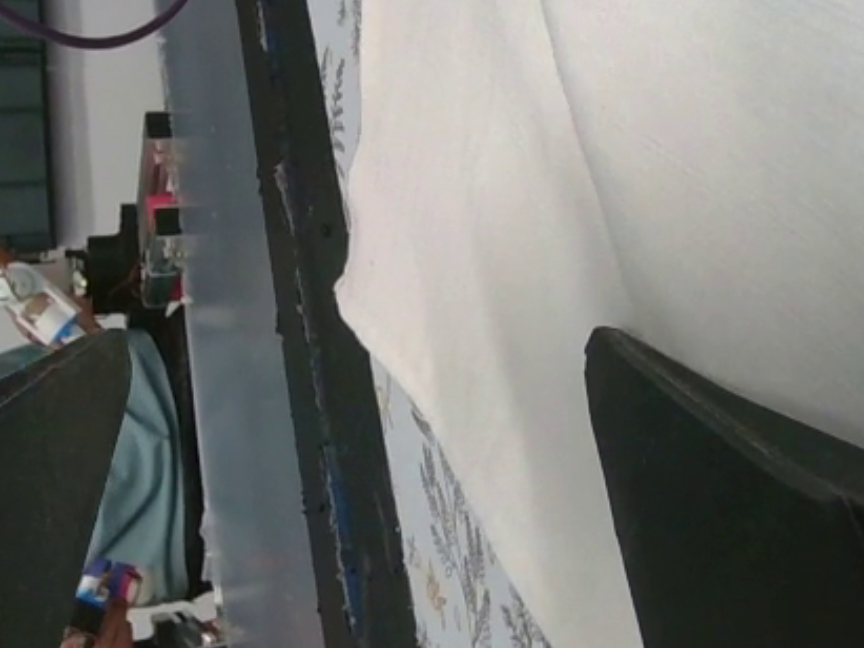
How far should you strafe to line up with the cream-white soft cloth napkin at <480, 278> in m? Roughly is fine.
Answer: 0.03 metres right
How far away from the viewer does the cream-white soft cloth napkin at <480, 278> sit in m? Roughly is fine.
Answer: approximately 0.21 metres
